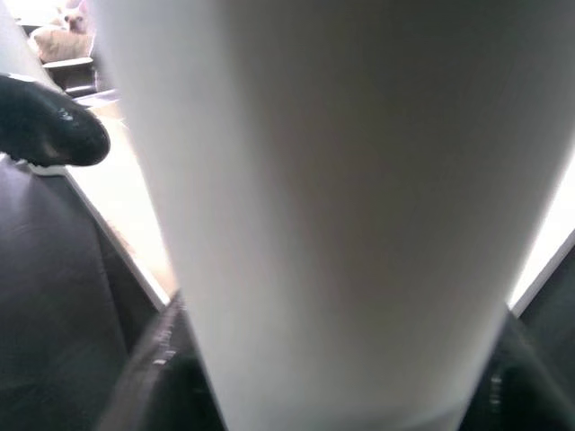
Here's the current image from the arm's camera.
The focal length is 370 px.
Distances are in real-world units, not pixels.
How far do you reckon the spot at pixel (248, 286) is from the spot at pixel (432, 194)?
3cm.
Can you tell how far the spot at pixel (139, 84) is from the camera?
6cm.
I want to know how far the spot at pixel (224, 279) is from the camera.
6cm.
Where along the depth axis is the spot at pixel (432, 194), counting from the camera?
5cm.
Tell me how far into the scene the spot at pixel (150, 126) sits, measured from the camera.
6cm.
